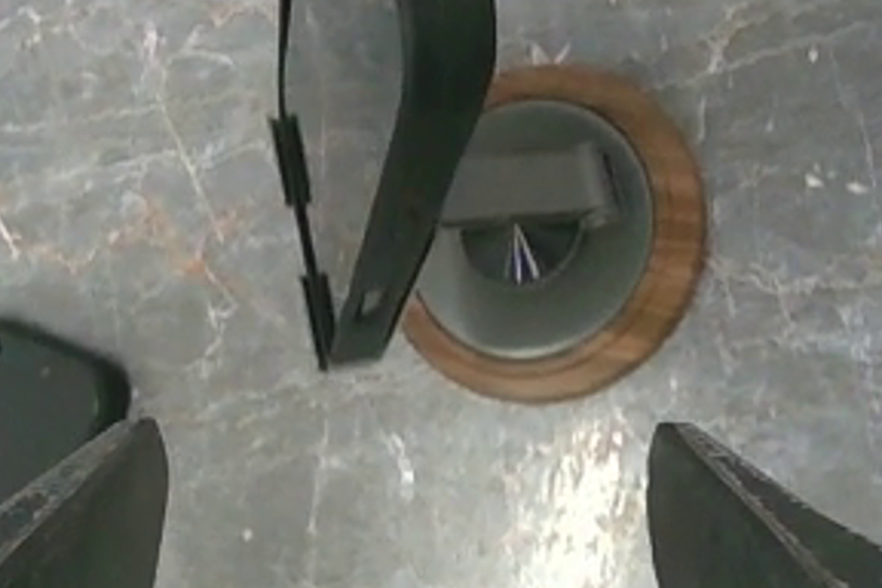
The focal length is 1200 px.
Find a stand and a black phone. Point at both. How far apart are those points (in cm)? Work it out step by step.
Stand: pixel (558, 277), depth ≈ 31.5 cm
Black phone: pixel (29, 393), depth ≈ 39.5 cm
Offset in the image plane ≈ 17.0 cm
Depth offset = 39.5 − 31.5 = 8.0 cm
Distance = √(offset in the image plane² + depth offset²) = √(17.0² + 8.0²) = 18.8 cm
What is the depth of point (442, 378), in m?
0.339
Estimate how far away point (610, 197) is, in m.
0.301
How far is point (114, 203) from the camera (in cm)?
40.3
